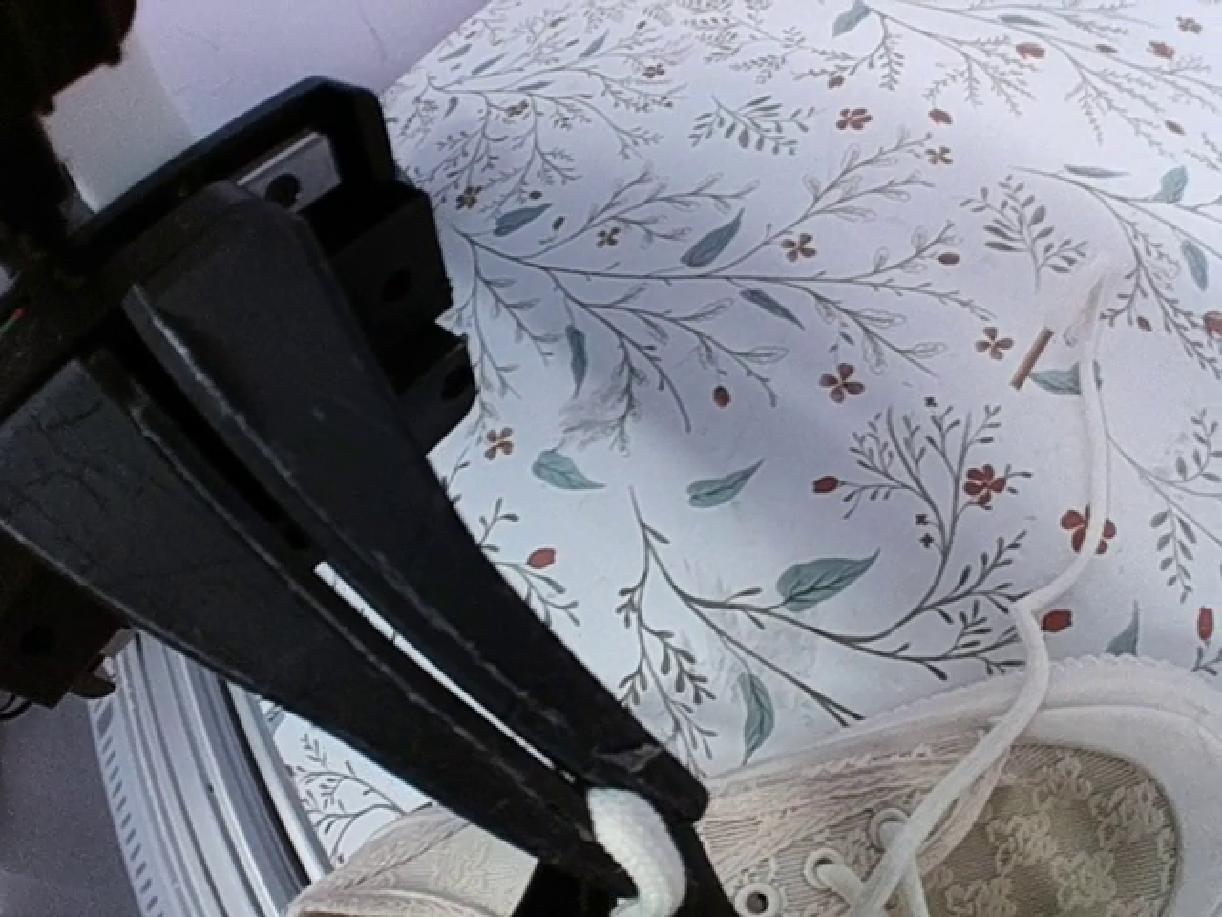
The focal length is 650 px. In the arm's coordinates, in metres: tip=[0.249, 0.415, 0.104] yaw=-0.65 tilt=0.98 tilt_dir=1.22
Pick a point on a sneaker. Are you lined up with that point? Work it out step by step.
Sneaker: at (1096, 816)
Where the gripper would land if lowered straight down: (622, 787)
Offset right in the picture ~ 0.085 m
Offset up in the picture ~ -0.021 m
Picture right, in the arm's axes = (cos(yaw), sin(yaw)) = (cos(-0.65), sin(-0.65)) = (0.796, -0.605)
Picture up, in the arm's axes = (-sin(yaw), cos(yaw)) = (0.605, 0.796)
Move = offset right * picture right + offset up * picture up = 0.085 * (0.796, -0.605) + (-0.021) * (0.605, 0.796) = (0.055, -0.068) m
Goal = tip + move = (0.249, 0.415) + (0.055, -0.068) = (0.304, 0.347) m
Length of the move = sqrt(0.055**2 + (-0.068)**2) = 0.087 m
Lined up (within 0.02 m)? 0.087 >= 0.02, so no
